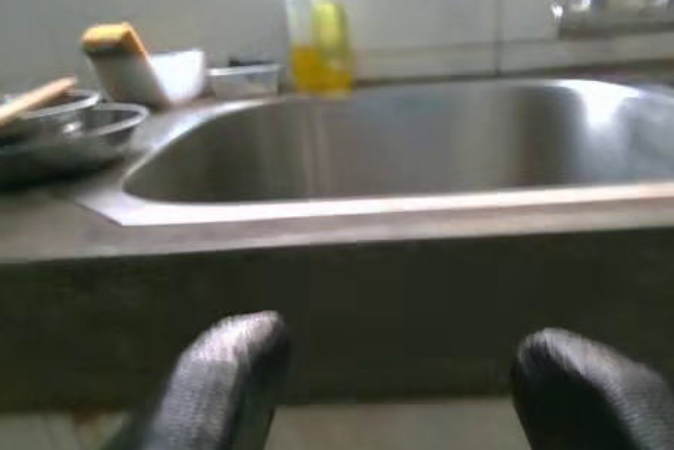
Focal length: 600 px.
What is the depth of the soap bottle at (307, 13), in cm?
71.6
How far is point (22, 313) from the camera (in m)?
0.274
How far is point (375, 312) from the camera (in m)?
0.265
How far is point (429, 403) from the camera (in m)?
0.296
